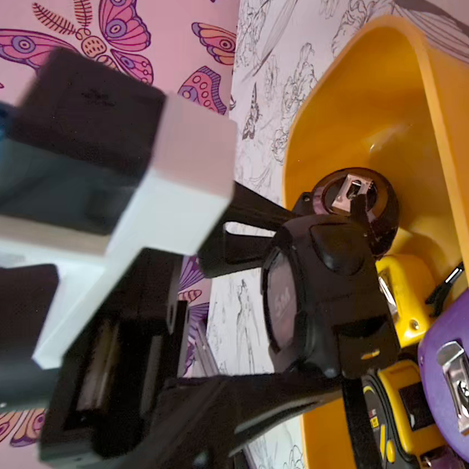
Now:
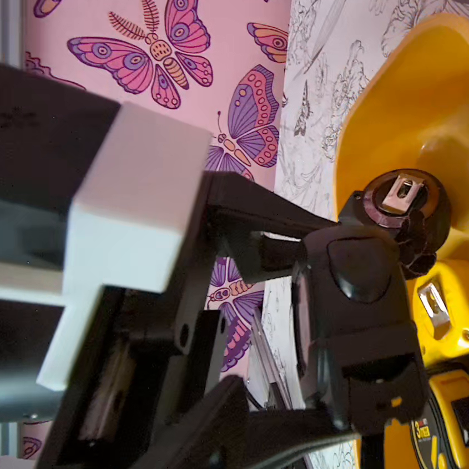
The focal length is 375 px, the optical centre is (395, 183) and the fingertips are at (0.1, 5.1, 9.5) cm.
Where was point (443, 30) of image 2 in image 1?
[388, 31]
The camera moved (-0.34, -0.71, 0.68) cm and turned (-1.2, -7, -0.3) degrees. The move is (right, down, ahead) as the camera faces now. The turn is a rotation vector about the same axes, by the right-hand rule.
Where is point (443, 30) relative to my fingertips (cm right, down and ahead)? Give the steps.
Match in image 1: (388, 31)
Lens distortion: small
With the camera's turn undone = (388, 31) rotated by (1.2, 7, 0.3) degrees = (435, 21)
Disparity in y = 21 - 30 = -9 px, too small to triangulate
Depth by eye: about 17.6 cm
Right of the camera: about 2.2 cm
Down from the camera: about -6.7 cm
From the fingertips = (right, down, depth) - fingertips = (2.2, -6.7, 17.6) - (0.1, 5.1, 9.5) = (2.1, -11.8, 8.1) cm
If I closed now, would that point be between the fingertips? no
